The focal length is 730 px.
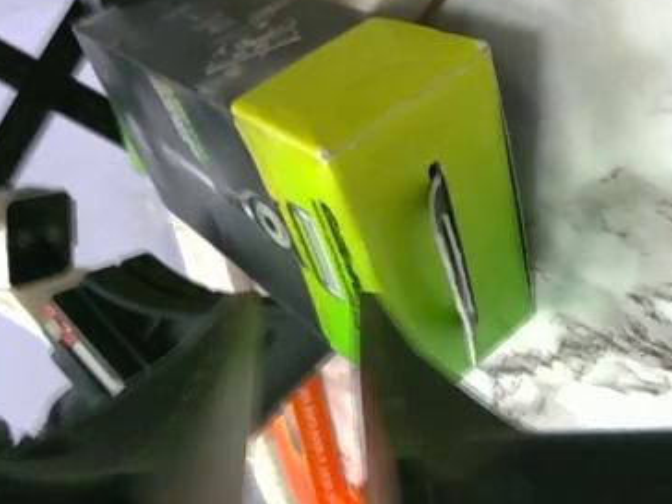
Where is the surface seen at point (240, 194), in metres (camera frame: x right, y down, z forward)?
(-0.030, -0.018, 0.232)

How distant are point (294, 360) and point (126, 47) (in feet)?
0.452

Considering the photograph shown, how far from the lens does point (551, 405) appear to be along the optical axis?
9.60 inches

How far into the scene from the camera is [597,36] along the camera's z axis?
0.167 metres

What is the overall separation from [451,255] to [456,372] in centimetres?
4.7

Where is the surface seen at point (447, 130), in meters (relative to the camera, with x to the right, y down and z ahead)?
(0.027, -0.029, 0.174)

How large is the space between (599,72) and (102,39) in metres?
0.187

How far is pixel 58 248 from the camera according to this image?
13.41 inches

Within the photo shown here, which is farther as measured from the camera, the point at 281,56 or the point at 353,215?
the point at 281,56

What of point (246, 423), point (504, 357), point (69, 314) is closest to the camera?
point (246, 423)

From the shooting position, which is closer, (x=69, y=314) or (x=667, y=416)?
(x=667, y=416)

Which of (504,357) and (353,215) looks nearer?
(353,215)

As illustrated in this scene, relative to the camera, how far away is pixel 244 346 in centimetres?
12.4

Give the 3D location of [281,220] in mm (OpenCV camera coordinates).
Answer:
(-16, -9, 215)

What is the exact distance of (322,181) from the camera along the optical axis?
0.171 meters

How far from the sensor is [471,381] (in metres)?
0.296

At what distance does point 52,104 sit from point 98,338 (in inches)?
7.57

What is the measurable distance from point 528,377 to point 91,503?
0.221 meters

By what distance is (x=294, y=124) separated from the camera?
173 millimetres

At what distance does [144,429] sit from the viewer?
0.267 feet

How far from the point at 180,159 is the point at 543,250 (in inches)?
5.38

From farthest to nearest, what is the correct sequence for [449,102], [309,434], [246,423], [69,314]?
1. [309,434]
2. [69,314]
3. [449,102]
4. [246,423]

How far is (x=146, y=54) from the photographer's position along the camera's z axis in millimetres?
241
